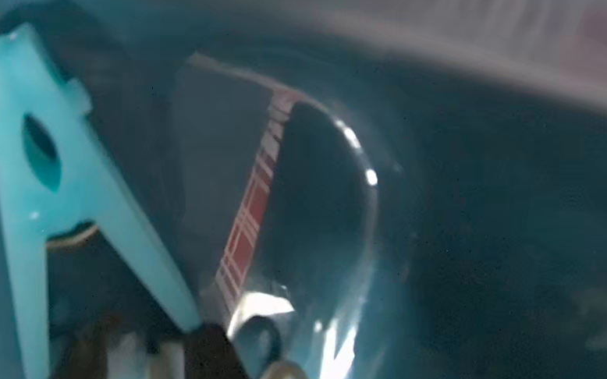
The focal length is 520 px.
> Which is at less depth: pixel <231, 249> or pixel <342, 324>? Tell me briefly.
Pixel <231, 249>, it seems.
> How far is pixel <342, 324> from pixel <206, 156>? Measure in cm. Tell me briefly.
4.7 cm
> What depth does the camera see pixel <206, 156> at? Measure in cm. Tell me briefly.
Its depth is about 9.1 cm.
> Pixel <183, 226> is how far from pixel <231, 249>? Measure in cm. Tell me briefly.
About 1.1 cm apart.
